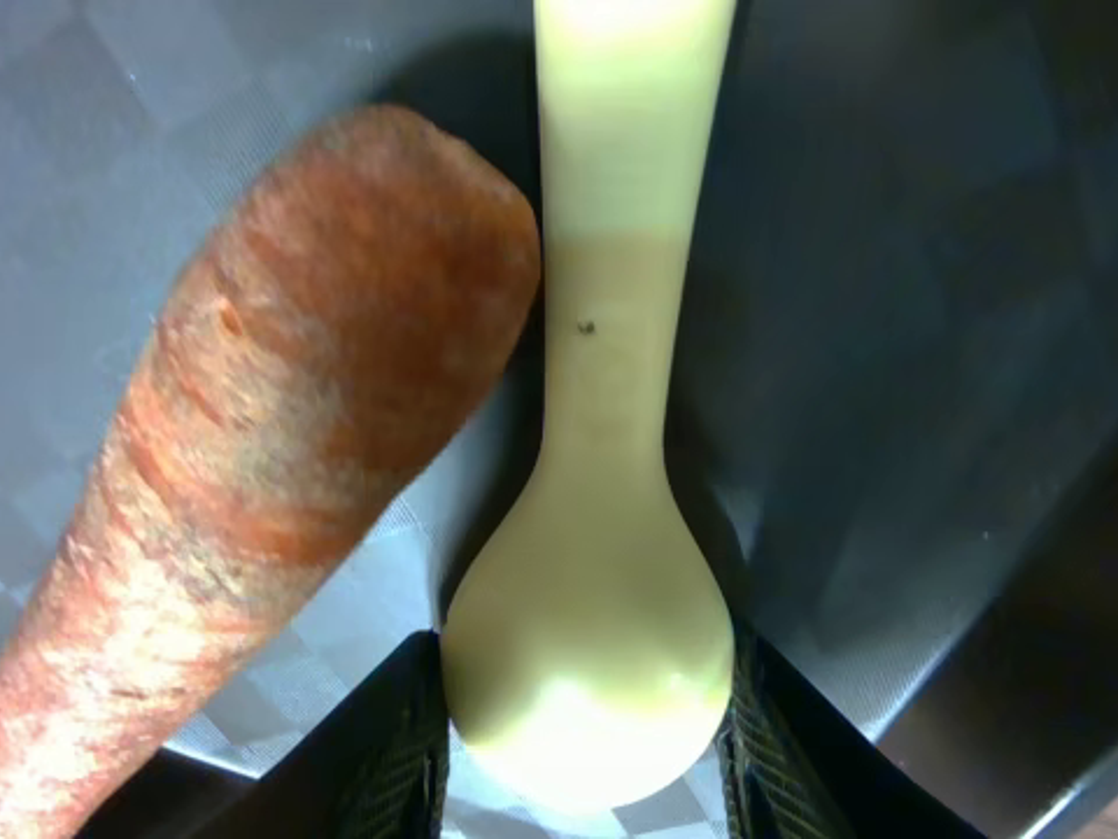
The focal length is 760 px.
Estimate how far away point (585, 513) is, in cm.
8.1
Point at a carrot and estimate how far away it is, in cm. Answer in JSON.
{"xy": [341, 315], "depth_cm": 5.5}
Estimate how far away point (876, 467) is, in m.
0.081
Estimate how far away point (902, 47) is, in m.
0.063
